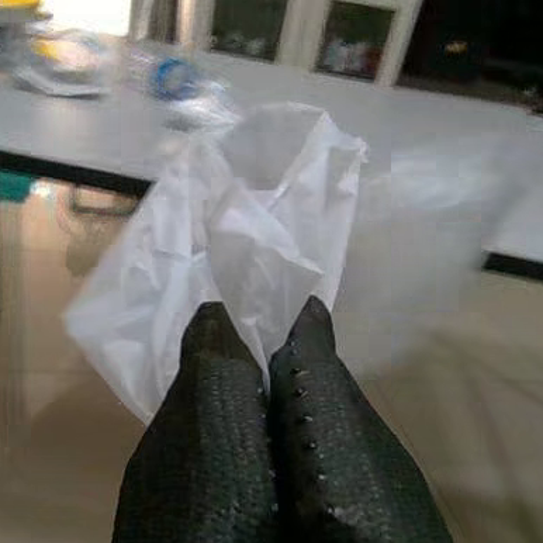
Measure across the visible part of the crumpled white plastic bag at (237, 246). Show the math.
Real span ≈ 7.8 cm
Edges: (105, 379), (349, 135)
Span in pixels = √((349 − 105)² + (379 − 135)²) = 345 px
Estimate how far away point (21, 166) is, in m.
0.487
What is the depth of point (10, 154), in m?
0.481
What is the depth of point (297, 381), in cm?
6.9
